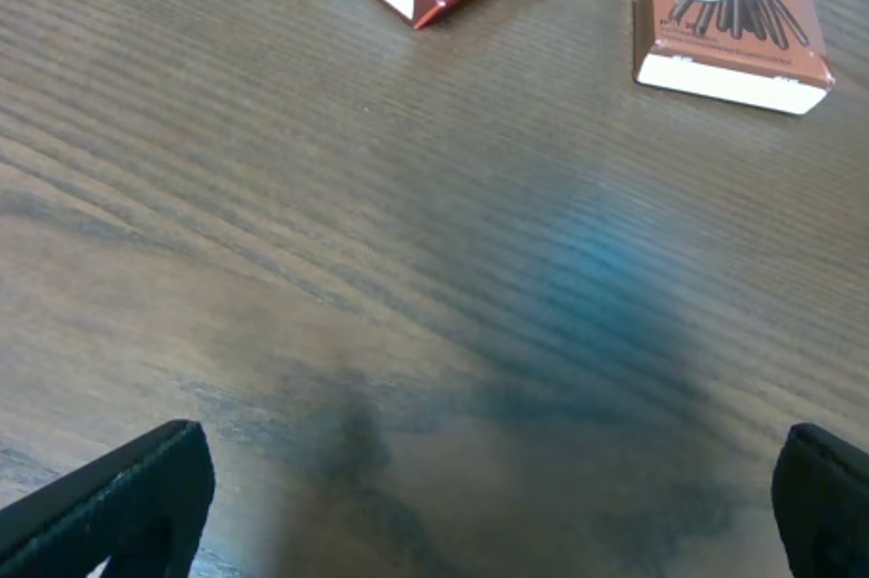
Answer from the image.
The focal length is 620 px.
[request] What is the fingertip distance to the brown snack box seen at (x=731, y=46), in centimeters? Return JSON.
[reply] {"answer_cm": 20.3}
